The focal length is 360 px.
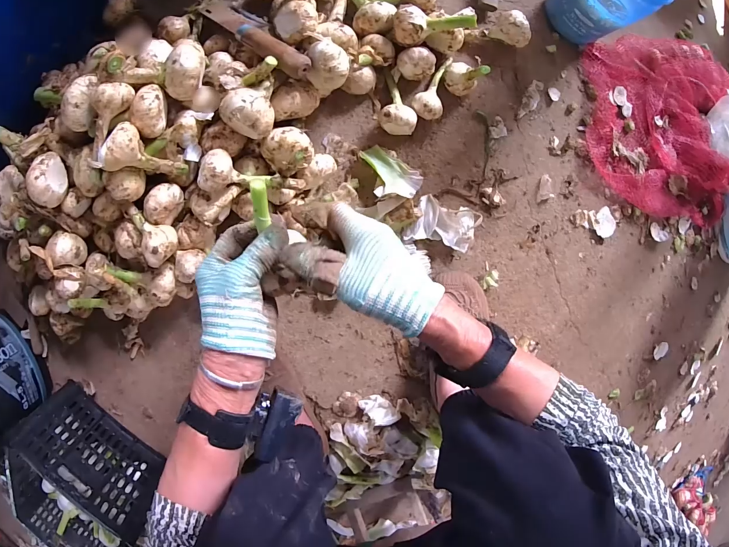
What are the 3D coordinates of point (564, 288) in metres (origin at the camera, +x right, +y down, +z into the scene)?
(0.316, 0.021, 0.504)

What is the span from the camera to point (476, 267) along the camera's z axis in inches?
19.21

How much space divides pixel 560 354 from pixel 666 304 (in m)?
0.275

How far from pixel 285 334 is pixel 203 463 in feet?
0.902

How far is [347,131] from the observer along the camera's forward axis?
1.460 feet

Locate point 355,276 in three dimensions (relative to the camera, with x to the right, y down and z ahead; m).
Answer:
(-0.006, 0.002, 0.259)

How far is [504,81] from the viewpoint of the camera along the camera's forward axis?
1.417ft

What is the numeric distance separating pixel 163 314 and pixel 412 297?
0.421 meters

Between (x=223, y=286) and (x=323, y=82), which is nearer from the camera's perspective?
(x=223, y=286)

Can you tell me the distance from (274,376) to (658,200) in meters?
0.683

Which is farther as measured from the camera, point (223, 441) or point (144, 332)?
point (144, 332)

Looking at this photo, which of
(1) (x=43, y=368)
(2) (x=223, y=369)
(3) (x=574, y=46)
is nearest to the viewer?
(2) (x=223, y=369)

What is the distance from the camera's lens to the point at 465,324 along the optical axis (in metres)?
0.263

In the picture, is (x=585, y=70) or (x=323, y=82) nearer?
(x=323, y=82)

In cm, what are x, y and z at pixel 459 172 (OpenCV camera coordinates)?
(12.9, -13.8, 46.1)

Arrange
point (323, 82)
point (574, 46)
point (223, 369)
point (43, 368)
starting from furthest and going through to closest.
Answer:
point (43, 368) → point (574, 46) → point (323, 82) → point (223, 369)

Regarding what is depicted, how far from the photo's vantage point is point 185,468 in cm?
23.6

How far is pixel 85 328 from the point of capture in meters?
0.489

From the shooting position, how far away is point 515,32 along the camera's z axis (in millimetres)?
368

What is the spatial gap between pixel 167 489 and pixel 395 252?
0.280 meters

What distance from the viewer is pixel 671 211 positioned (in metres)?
0.456

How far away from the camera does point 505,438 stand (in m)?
0.235

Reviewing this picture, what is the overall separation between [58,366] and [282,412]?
0.579 metres
